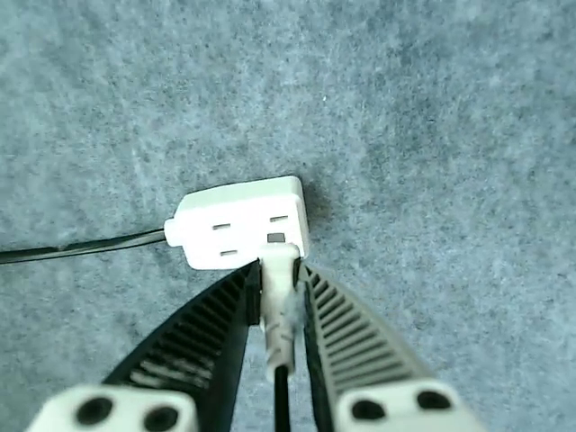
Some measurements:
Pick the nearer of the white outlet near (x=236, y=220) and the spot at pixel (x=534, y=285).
The white outlet near (x=236, y=220).
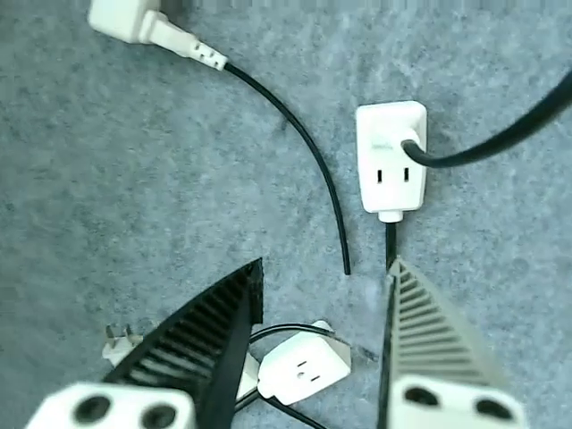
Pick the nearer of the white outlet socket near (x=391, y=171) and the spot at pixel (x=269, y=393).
The white outlet socket near (x=391, y=171).
